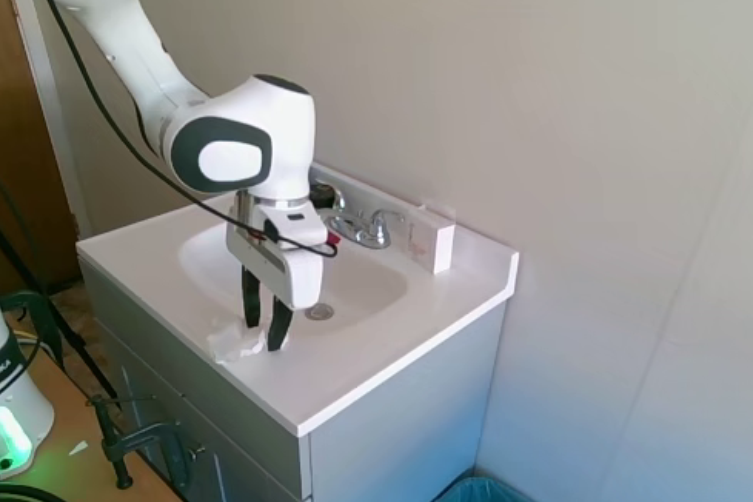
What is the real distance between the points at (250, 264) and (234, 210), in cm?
7.8
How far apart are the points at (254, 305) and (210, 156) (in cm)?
27.6
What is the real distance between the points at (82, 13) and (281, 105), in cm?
20.8
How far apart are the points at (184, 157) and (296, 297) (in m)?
0.204
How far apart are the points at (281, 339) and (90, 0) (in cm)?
44.2
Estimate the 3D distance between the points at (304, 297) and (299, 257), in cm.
5.2
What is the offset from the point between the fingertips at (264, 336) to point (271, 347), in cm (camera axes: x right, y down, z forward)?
1.8, 1.3, -3.8
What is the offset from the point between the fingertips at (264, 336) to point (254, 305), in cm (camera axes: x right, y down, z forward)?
-1.5, -4.4, 0.9
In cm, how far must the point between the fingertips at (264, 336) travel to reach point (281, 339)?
4.7
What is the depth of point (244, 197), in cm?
73.9
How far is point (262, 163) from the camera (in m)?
0.680
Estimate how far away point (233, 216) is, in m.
0.833
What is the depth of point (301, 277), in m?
0.730
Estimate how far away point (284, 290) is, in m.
0.753
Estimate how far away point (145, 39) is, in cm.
66.6
